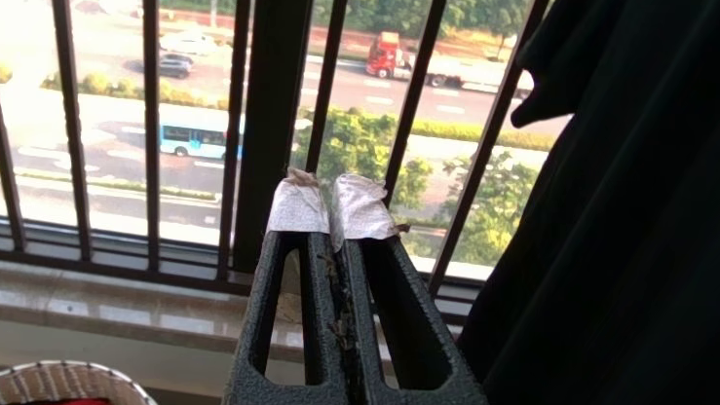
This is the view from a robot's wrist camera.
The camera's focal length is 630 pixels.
**Question:** What's the camera's distance to the surface at [10, 29]? Answer in a sentence.
**Answer:** From the lens, the surface at [10, 29] is about 89.8 centimetres away.

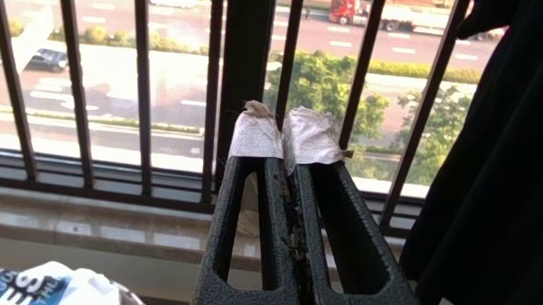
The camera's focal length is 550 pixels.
**Question:** What's the camera's distance to the surface at [200, 13]? Answer in a sentence.
**Answer:** From the lens, the surface at [200, 13] is about 94.3 centimetres away.

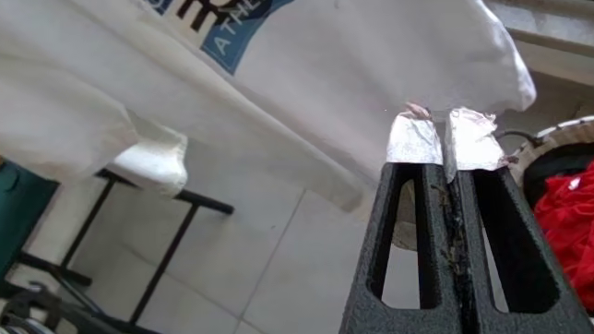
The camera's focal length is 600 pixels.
**Question:** What's the camera's distance to the surface at [525, 41]? Answer in a sentence.
**Answer:** From the lens, the surface at [525, 41] is about 119.2 centimetres away.

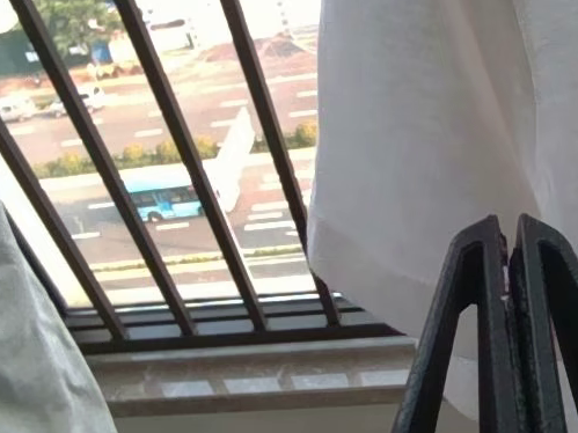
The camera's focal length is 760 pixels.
**Question:** What's the camera's distance to the surface at [7, 68]? Answer in a sentence.
**Answer:** From the lens, the surface at [7, 68] is about 121.2 centimetres away.

